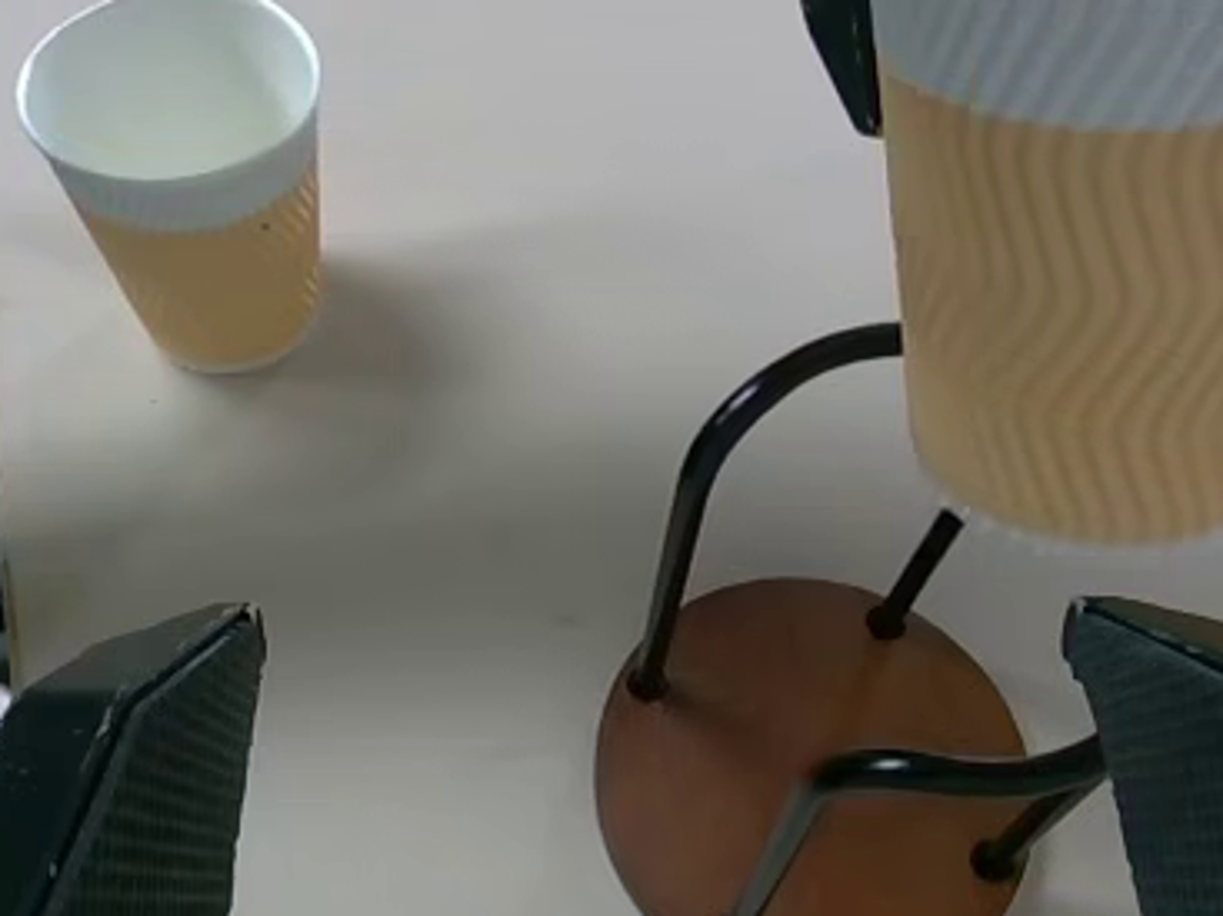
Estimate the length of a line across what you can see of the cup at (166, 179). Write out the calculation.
Physical span ≈ 6.1 cm
Opposite edges: (61, 179), (314, 179)
Span in the image = 314 − 61 = 253 px
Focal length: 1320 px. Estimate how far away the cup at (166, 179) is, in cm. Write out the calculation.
Depth = focal length × physical span / span in the image = 1320 × 6.1 / 253 = 31.8 cm
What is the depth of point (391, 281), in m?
0.40
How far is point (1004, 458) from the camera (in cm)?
19.4
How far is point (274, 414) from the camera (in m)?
0.38
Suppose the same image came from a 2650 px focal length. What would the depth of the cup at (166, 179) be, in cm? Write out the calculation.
Depth = focal length × physical span / span in the image = 2650 × 6.1 / 253 = 63.9 cm
